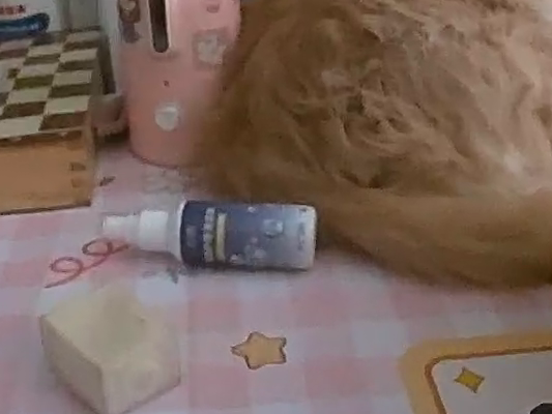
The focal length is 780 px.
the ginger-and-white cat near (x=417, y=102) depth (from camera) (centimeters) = 40
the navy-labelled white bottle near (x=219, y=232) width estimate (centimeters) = 4
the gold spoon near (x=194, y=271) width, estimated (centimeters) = not in the image
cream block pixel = (x=112, y=350)
